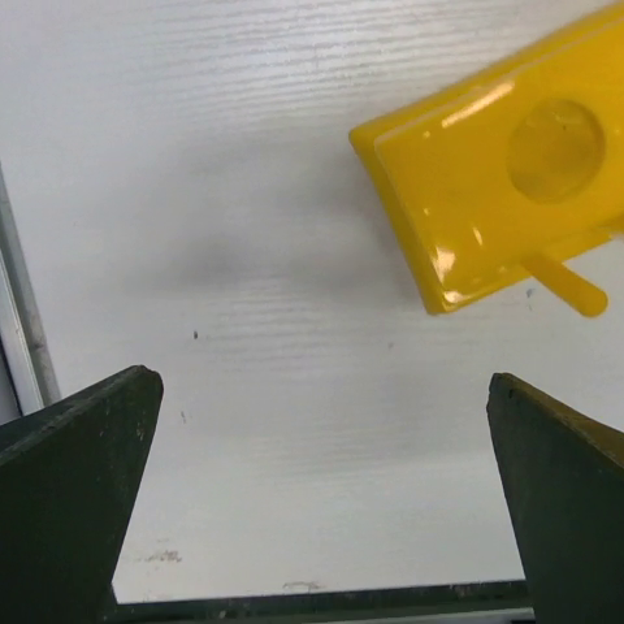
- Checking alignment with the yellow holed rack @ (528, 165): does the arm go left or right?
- Hmm, right.
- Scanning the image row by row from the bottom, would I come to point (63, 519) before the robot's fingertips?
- Yes.
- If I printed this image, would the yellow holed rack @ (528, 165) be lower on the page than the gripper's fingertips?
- No.
